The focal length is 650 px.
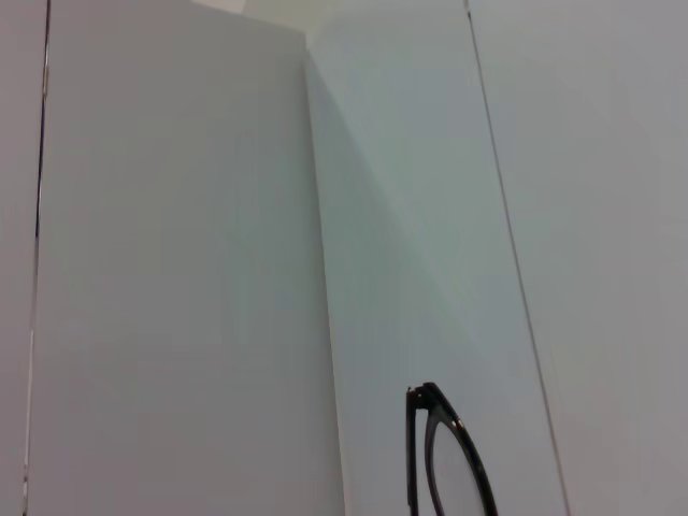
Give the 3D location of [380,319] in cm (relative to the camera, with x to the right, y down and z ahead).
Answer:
(3.5, 7.4, 79.4)

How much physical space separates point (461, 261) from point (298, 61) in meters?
0.493

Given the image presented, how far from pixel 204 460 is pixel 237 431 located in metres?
0.050

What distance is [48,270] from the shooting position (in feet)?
2.383

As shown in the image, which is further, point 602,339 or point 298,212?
point 298,212

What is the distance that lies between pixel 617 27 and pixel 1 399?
665 mm

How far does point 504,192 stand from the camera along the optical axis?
605 millimetres

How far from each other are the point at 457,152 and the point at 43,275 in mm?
468

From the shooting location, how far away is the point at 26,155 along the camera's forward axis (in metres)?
0.745

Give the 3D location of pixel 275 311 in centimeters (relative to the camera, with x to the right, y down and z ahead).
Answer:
(-9.9, 6.8, 85.3)

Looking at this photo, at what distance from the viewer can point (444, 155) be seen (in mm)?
690

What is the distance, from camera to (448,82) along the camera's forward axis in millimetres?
675

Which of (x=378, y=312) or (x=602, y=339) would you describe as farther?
(x=378, y=312)

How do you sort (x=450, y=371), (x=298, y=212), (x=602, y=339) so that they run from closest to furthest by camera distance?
(x=602, y=339), (x=450, y=371), (x=298, y=212)

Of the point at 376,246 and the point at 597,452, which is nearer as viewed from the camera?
the point at 597,452

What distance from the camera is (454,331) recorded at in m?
0.666

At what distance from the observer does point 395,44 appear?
76.9cm

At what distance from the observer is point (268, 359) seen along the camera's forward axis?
830mm

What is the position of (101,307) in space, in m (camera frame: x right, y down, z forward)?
(-0.284, 0.055, 0.745)

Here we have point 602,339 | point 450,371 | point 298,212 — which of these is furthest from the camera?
point 298,212

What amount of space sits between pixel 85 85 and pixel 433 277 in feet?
1.601

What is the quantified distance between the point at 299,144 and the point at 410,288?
12.94 inches

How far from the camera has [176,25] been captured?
894mm
